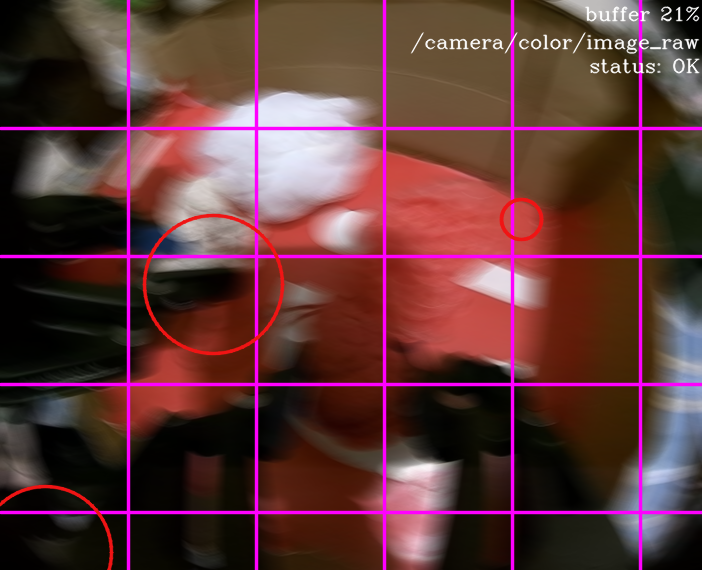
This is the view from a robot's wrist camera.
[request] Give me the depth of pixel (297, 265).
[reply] It's 153 mm away.
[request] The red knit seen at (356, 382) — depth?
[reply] Maybe 87 mm.
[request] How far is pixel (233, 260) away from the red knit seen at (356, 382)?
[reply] My estimate is 92 mm.
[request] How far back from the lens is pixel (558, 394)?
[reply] Roughly 97 mm.
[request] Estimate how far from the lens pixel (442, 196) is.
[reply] Depth: 106 mm.
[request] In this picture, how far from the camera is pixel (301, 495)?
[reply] Depth: 102 mm.
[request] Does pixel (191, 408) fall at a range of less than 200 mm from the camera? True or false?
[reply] True
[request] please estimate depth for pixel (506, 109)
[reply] I'd estimate 112 mm.
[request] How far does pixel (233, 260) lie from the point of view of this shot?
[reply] Somewhere near 136 mm.
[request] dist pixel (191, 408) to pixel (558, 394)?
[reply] I get 198 mm.
